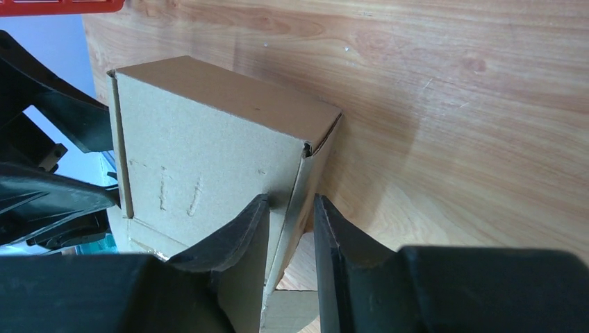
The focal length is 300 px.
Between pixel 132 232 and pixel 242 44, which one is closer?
pixel 132 232

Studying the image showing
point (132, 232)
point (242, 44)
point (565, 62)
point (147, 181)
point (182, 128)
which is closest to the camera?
point (565, 62)

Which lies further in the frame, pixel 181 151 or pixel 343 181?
pixel 343 181

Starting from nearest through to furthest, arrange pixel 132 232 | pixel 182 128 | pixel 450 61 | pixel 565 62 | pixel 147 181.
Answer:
1. pixel 565 62
2. pixel 450 61
3. pixel 182 128
4. pixel 147 181
5. pixel 132 232

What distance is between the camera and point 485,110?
11.9 centimetres

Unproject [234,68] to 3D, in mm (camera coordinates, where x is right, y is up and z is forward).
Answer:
(-46, 78, 239)

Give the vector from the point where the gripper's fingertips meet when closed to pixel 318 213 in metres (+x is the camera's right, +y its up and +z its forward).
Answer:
(0.016, -0.001, -0.035)

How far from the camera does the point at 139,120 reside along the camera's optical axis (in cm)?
15.5

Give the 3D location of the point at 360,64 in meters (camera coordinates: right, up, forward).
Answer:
(0.036, 0.052, 0.156)

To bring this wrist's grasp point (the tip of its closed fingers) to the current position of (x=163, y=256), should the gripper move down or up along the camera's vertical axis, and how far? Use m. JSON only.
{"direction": "down", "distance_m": 0.044}

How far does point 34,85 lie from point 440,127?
26.5 cm

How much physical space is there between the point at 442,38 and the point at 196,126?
0.383 ft

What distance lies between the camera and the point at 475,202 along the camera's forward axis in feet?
0.427

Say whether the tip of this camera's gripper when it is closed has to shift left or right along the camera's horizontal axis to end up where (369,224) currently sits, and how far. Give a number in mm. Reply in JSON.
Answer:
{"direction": "right", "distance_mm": 52}

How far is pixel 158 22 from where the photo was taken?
1.055 ft

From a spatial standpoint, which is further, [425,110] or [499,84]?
[425,110]

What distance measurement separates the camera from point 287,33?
18.8 centimetres

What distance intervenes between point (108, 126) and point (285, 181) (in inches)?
6.81

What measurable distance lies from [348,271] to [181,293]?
2.8 cm

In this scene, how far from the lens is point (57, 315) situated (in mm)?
30

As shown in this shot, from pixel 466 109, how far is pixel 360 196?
0.246 feet

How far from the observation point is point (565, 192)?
0.107 metres

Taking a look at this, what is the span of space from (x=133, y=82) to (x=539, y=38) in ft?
0.553

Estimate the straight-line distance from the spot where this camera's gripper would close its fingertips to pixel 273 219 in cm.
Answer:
1.0

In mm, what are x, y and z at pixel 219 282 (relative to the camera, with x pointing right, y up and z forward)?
(-12, -20, 50)

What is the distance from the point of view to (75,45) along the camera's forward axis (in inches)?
23.98

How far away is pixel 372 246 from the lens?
0.080 m
